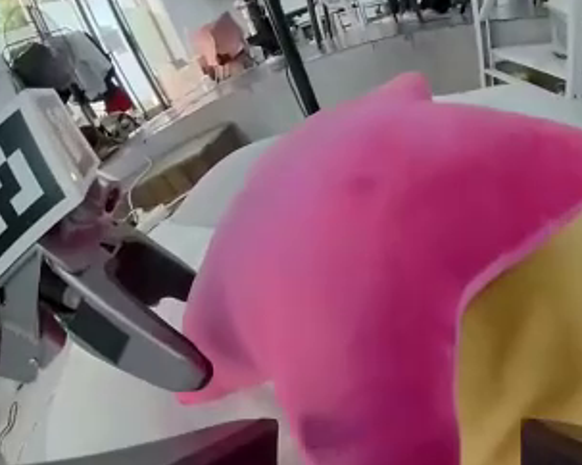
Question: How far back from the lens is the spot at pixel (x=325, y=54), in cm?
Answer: 110.2 cm.

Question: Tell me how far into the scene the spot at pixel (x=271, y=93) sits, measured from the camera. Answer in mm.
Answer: About 1215 mm.

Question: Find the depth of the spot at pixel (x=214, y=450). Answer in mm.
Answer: 60 mm.

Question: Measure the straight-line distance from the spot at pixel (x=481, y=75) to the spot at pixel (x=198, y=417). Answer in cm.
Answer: They're about 139.0 cm apart.

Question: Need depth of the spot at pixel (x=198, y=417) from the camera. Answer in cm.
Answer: Approximately 22.9 cm.

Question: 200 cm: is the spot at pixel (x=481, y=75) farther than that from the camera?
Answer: nope

